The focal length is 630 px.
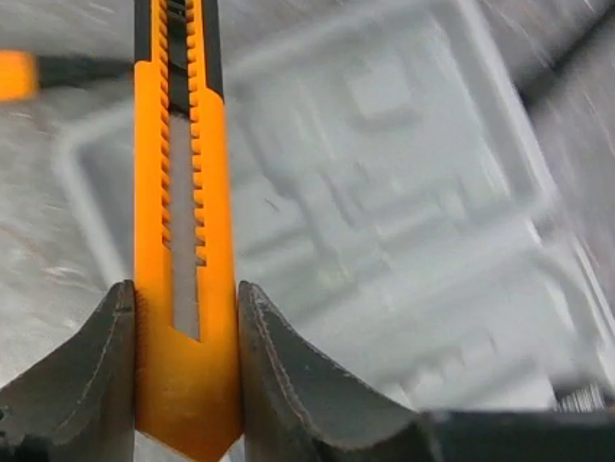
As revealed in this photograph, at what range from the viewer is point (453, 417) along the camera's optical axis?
3.6 centimetres

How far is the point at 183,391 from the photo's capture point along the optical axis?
12.2 centimetres

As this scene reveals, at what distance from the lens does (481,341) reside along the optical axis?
32.1cm

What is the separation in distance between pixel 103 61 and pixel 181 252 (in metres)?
0.164

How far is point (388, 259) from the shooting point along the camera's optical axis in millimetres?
308

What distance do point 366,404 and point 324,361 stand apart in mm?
17

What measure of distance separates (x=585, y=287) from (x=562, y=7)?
14.1 centimetres

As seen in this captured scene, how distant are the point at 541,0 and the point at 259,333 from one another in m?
0.294

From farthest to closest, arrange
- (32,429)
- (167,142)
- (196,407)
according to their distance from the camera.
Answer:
(167,142), (196,407), (32,429)

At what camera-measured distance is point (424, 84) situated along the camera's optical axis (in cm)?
31.2

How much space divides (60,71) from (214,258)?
6.52 inches

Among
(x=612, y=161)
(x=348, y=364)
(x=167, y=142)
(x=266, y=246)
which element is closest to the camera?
(x=167, y=142)

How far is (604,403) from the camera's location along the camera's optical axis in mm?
339

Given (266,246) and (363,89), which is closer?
(266,246)

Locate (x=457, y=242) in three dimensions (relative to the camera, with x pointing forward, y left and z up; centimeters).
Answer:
(31.9, -7.1, -0.5)

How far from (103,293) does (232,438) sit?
0.164 meters

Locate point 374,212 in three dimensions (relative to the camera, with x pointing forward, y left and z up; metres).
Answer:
(0.301, -0.030, 0.009)

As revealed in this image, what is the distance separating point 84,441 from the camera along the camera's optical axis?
0.209 feet

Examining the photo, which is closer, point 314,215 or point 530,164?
point 314,215

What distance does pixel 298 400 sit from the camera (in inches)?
3.15

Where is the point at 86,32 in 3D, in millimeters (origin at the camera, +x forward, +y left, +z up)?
(269, 100, 90)

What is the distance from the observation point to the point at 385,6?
11.66 inches

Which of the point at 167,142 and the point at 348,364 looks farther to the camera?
the point at 348,364
